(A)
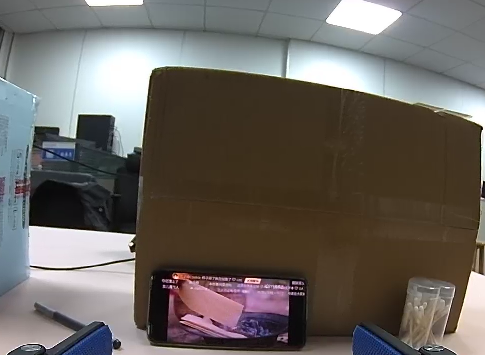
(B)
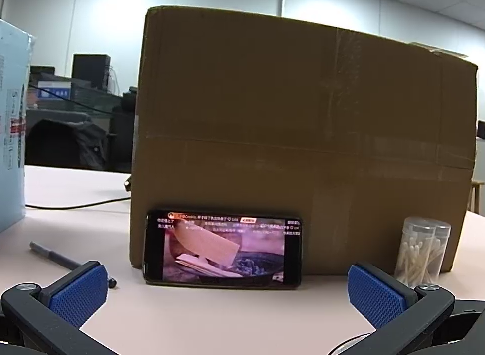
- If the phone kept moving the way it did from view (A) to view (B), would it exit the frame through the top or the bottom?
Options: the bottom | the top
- the top
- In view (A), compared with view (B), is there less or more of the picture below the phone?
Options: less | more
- less
